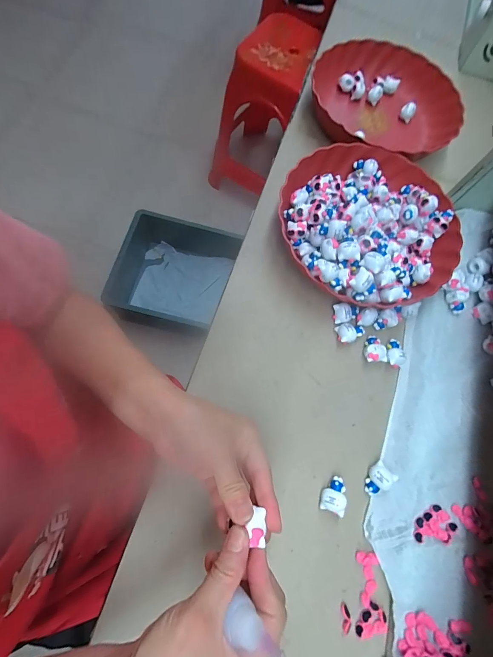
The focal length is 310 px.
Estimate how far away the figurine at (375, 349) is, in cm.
39.2
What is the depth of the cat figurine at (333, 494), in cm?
33.4
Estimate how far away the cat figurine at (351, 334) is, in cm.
39.6
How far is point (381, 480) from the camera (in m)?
0.332
